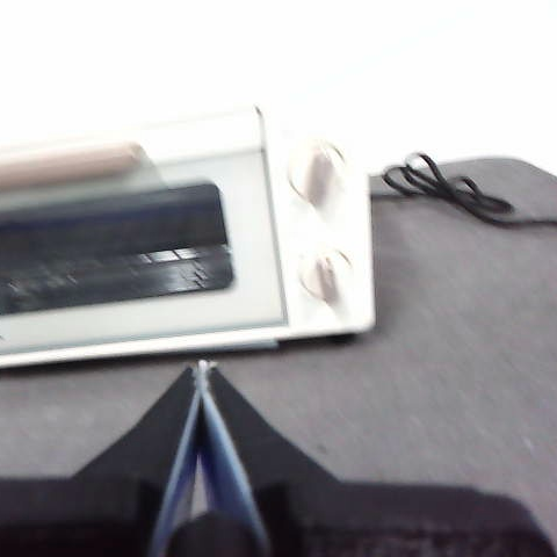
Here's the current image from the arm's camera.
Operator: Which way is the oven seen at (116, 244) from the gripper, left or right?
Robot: left
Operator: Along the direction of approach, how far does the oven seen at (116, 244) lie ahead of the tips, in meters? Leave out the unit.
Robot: 0.252
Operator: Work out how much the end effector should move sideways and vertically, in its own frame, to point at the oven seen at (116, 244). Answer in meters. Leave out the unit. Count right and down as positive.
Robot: (-0.065, 0.044)
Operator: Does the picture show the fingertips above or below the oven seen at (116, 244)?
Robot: below
